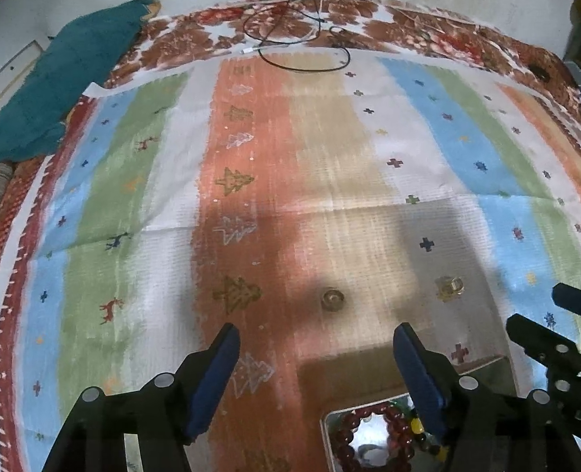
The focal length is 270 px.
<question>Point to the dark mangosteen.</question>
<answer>I can't tell, because I don't see any dark mangosteen.</answer>
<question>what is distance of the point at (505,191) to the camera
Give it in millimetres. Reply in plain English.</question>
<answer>287 millimeters.</answer>
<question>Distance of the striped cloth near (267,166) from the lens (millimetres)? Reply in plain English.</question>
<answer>Around 308 millimeters.</answer>
